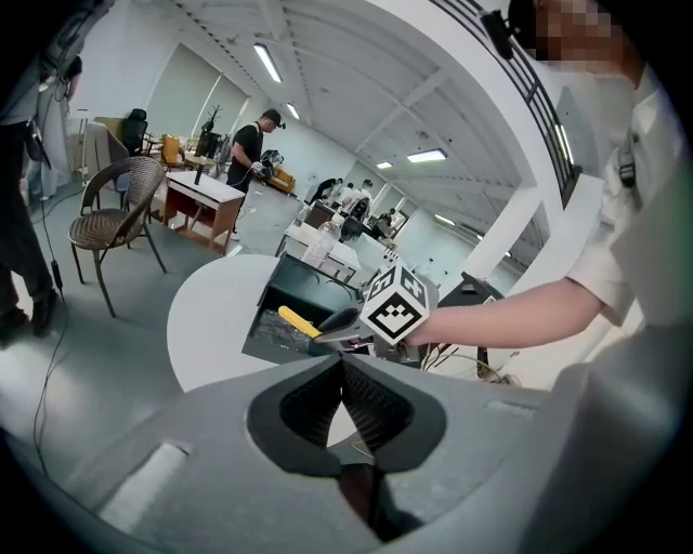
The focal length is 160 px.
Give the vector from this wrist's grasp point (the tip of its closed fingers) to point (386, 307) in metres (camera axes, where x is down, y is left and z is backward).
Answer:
(-0.013, -0.044, -0.081)

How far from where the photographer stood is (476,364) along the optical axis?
0.780 meters

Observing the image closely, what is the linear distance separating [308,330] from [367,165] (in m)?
6.127

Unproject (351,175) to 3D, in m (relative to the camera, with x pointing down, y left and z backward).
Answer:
(-3.400, -0.282, -5.113)

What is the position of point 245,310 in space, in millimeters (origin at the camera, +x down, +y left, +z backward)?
(72, 198, -299)

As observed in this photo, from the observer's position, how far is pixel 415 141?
2579 mm

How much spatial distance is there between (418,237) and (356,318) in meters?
5.451

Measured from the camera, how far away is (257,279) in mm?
384

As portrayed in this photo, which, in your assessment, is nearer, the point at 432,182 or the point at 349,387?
the point at 349,387

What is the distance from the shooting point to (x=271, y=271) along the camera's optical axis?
443 mm

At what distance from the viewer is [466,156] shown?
1905mm

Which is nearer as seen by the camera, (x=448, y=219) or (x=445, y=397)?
(x=445, y=397)

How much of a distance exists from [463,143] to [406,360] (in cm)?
302.8

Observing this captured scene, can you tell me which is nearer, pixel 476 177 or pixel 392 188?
pixel 476 177

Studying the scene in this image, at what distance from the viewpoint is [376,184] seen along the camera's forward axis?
5182 mm

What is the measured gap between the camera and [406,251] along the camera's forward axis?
5.023 meters

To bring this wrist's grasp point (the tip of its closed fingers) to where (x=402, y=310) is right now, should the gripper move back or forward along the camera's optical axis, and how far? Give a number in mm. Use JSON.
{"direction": "forward", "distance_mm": 78}

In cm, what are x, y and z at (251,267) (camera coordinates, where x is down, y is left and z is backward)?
(-1.8, 24.4, -40.3)

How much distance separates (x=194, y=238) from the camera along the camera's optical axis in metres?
1.176

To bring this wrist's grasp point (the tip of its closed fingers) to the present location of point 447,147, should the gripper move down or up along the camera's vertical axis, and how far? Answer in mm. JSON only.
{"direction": "up", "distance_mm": 2020}

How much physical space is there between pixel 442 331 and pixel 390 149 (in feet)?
15.981

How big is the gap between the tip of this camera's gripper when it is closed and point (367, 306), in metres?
0.094

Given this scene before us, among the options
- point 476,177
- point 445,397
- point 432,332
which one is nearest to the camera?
point 445,397

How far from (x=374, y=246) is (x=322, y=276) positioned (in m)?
3.854

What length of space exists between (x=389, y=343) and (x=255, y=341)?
0.639ft

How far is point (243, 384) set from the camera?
6.0 centimetres

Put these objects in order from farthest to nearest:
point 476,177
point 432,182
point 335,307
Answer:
1. point 432,182
2. point 476,177
3. point 335,307
